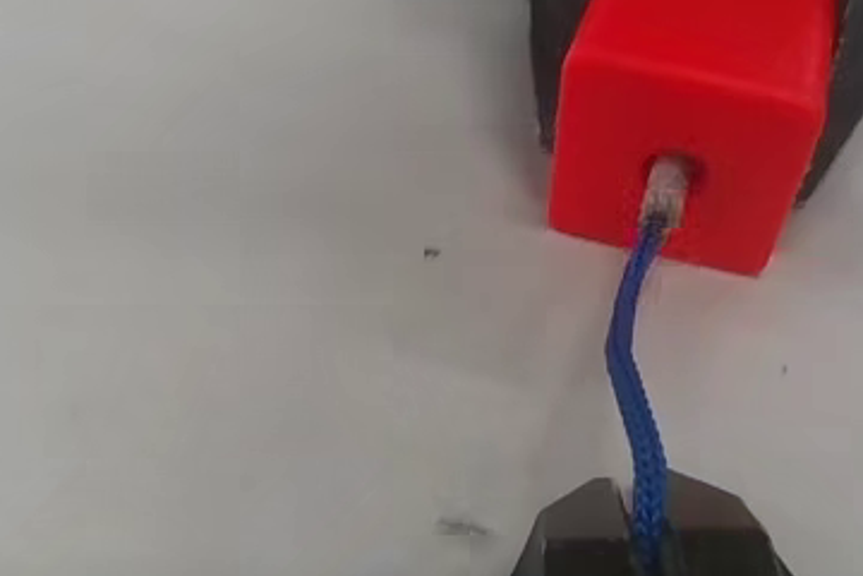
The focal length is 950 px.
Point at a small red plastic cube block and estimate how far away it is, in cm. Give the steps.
Location: (703, 46)
Edges: (564, 65), (821, 124)
Size in pixels = √((821 - 564)² + (124 - 65)²) = 264 px
True size ≈ 3.0 cm
Depth = focal length · true size / size in pixels = 950 · 3.0 / 264 = 10.8 cm
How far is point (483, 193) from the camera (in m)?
0.14
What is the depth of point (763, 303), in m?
0.13
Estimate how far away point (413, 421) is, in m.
0.12
